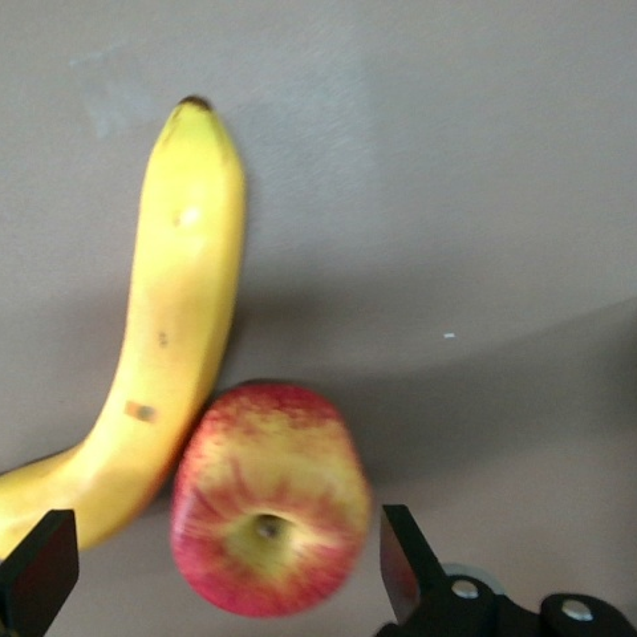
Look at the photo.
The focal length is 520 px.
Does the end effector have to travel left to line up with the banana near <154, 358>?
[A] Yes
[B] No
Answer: A
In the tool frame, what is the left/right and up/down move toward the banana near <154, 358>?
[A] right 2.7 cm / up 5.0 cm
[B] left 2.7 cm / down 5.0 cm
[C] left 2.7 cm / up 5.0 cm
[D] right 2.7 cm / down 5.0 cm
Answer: C
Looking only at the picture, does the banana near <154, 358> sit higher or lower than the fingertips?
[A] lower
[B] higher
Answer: B
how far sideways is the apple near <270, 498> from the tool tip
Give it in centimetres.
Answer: Right 1.2 cm
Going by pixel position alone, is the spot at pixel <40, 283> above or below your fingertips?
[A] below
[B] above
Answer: B
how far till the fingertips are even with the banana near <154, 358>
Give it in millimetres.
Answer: 14 mm
